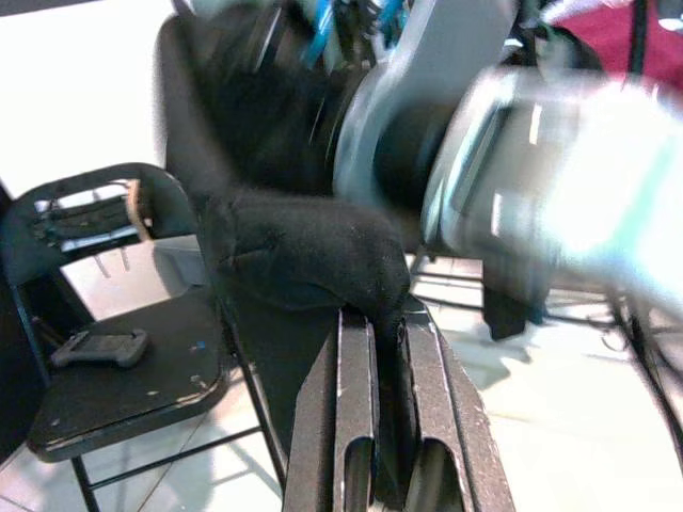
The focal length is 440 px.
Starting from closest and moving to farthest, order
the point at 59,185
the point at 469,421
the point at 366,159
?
the point at 469,421
the point at 366,159
the point at 59,185

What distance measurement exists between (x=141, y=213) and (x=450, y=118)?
82.9 centimetres

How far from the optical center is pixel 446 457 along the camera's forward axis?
0.06m

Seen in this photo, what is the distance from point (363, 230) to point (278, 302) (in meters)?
0.04

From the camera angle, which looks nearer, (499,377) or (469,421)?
(469,421)

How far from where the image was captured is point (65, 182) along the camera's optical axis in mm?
856

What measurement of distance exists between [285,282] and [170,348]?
0.84m

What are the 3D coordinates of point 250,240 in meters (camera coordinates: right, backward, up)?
(-0.023, -0.106, 0.003)

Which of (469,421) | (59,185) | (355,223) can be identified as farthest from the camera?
(59,185)

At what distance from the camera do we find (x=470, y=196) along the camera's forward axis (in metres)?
0.12

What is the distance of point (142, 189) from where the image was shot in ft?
2.77

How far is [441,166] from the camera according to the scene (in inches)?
5.27

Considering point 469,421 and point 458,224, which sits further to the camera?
point 458,224

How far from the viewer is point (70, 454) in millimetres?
706

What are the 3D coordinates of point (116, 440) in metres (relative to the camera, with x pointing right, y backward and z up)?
(-0.386, -0.727, -0.313)

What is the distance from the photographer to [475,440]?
0.210 feet

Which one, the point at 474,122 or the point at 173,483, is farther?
the point at 173,483

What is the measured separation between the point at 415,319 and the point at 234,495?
98.9cm

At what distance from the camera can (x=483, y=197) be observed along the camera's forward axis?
114mm

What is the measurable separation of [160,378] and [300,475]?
0.83 metres

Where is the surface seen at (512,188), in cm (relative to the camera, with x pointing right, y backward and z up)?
(4.3, -11.2, 1.7)

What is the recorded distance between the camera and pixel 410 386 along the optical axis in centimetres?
7.2

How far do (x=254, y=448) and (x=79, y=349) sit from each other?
16.70 inches
